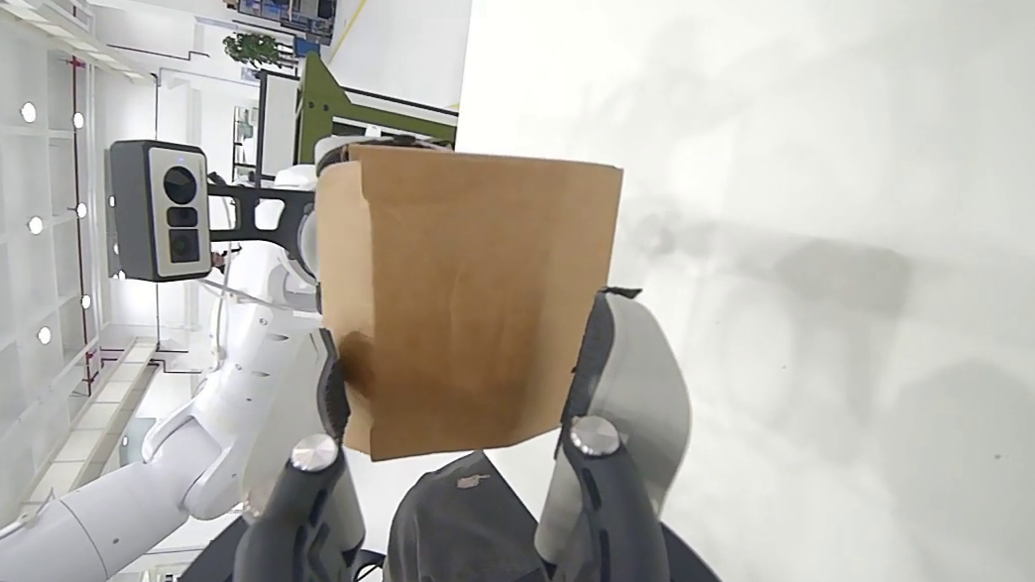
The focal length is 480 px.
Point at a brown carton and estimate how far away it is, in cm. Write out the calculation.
Pixel: (462, 273)
Edge pixels: (445, 451), (471, 156)
Span in pixels = √((471 - 445)² + (451 - 156)²) = 296 px
True span ≈ 7.6 cm
Distance = focal length × true span / span in pixels = 480 × 7.6 / 296 = 12.3 cm
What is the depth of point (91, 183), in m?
4.698
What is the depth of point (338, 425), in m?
0.109
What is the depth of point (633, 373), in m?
0.093
